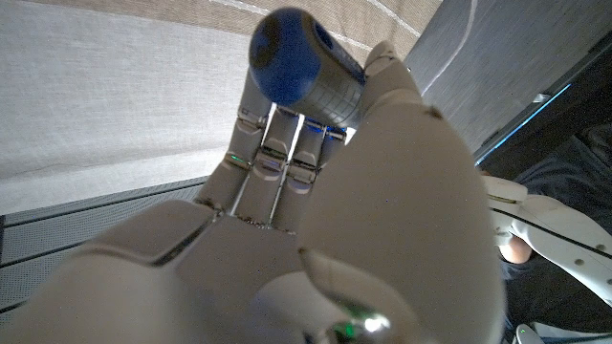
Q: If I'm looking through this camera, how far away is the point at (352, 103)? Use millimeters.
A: 97 millimetres
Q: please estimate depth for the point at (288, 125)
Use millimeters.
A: 116 millimetres
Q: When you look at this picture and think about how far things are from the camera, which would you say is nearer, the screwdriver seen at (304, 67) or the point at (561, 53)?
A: the screwdriver seen at (304, 67)
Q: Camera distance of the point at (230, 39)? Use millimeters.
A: 493 millimetres
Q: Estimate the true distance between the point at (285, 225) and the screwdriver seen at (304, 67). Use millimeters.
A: 68 millimetres
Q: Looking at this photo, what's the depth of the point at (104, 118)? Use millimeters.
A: 473 millimetres
